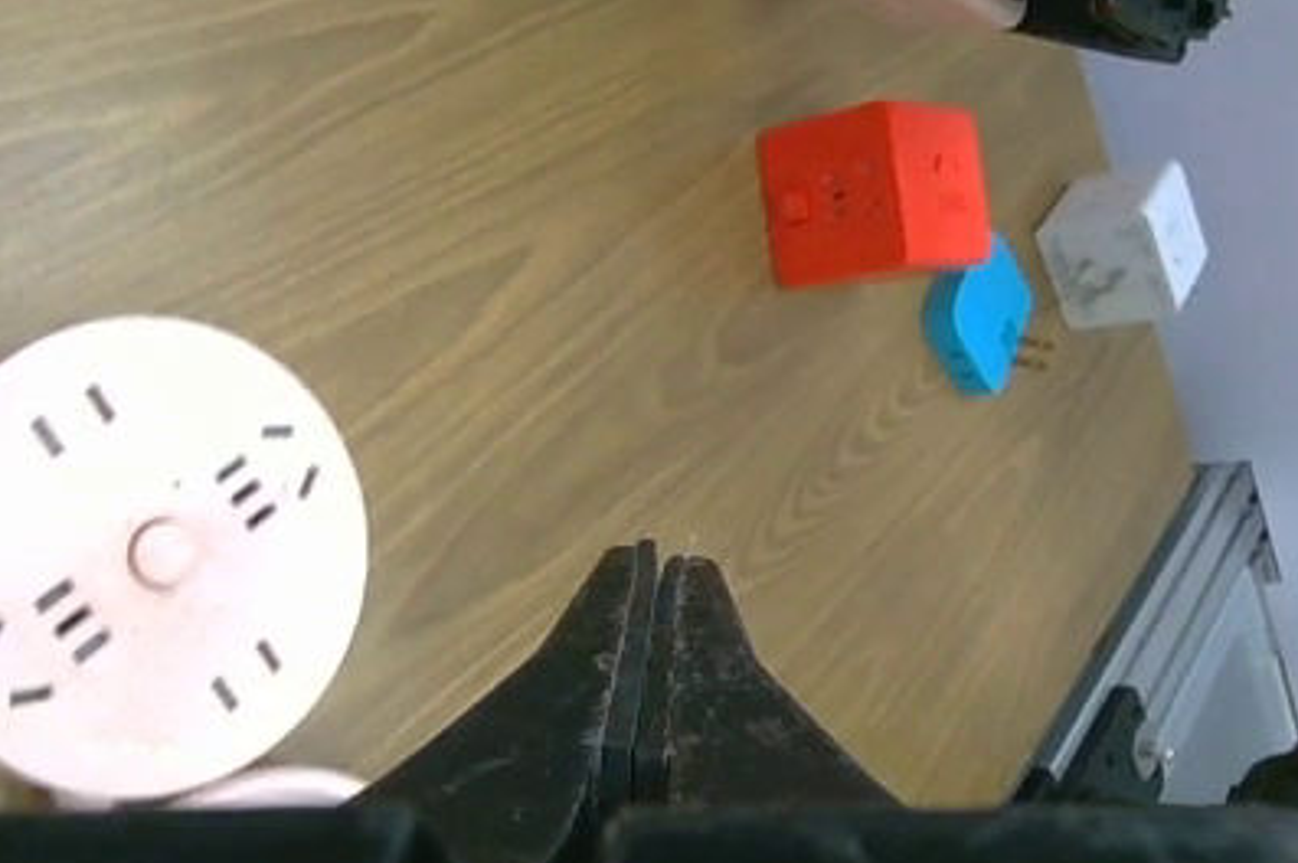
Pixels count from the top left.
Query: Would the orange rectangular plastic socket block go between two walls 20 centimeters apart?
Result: yes
